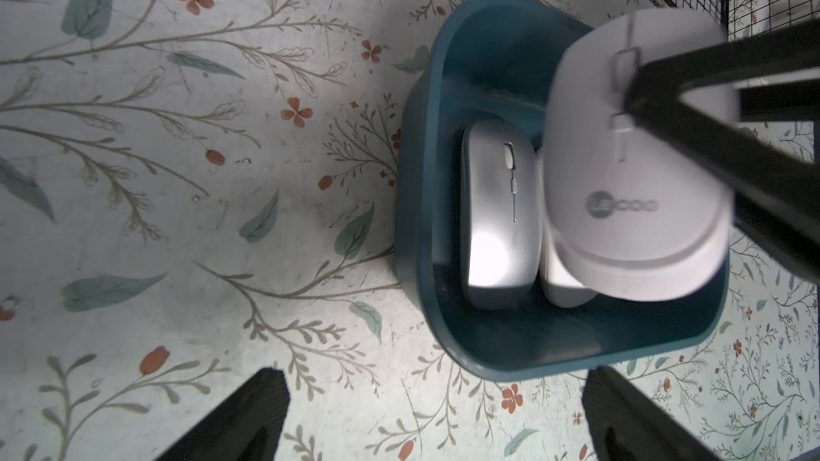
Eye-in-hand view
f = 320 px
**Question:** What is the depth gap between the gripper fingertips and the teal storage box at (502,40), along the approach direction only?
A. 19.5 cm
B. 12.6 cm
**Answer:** B. 12.6 cm

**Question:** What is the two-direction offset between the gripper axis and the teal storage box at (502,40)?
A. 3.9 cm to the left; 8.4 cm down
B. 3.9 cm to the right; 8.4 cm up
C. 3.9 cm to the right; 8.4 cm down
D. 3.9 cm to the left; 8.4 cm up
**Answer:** B. 3.9 cm to the right; 8.4 cm up

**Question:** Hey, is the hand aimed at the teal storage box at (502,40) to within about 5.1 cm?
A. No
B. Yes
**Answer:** A. No

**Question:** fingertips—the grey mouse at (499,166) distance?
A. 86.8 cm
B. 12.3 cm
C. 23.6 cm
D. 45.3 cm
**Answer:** B. 12.3 cm

